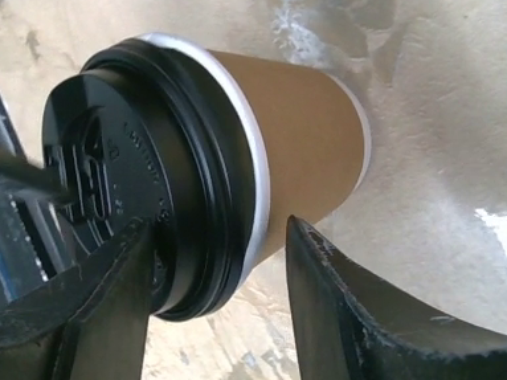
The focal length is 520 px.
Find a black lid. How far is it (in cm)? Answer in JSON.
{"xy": [144, 138], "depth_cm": 13.7}
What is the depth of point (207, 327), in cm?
29.7
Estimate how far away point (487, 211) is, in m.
0.187
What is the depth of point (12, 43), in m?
0.392
